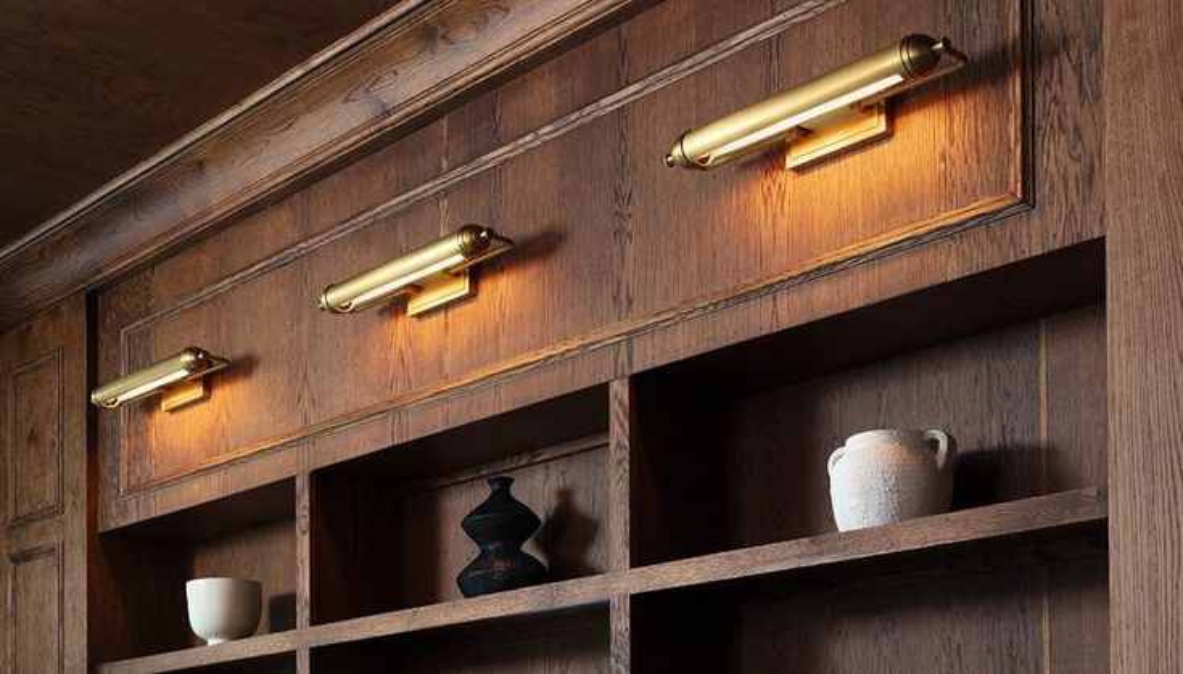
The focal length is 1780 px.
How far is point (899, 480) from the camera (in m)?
2.25
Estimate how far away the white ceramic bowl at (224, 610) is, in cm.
350.0
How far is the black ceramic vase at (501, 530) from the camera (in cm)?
292.8
